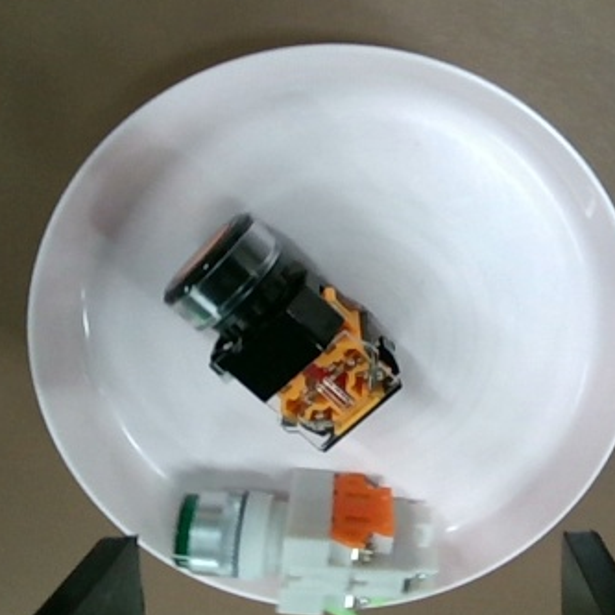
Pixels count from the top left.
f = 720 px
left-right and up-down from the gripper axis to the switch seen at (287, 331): Left: 0.8 inches / up: 1.7 inches.
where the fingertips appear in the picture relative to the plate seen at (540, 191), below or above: Below.
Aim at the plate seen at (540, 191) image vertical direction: Up.
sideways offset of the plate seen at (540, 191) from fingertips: Right: 2.1 inches.
